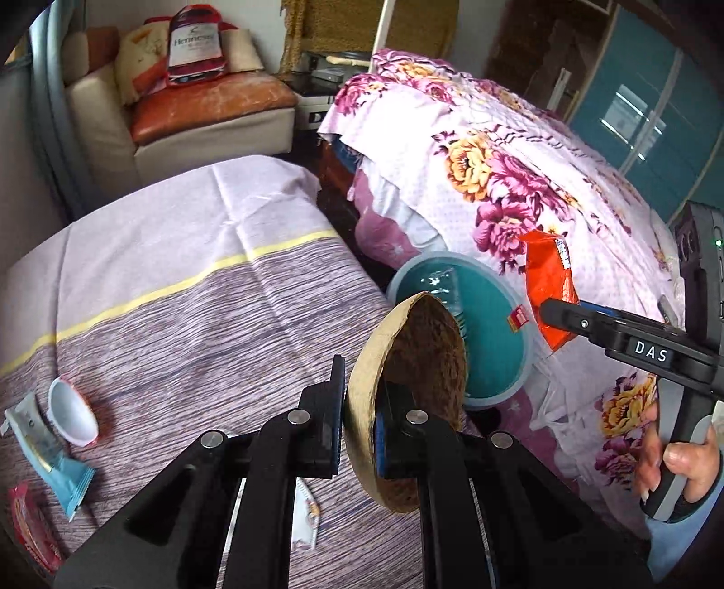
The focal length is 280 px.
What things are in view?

A sofa with cushions, floral bedding, a striped cloth, a teal basin, small wrapped packets, a hollow tan shell and black grippers.

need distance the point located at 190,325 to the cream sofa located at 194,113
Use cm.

roughly 90.4 cm

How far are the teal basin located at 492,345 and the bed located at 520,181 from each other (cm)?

Around 28.6 cm, point to point.

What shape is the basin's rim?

Round

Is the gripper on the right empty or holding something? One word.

Holding

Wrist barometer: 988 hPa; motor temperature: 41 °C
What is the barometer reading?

988 hPa

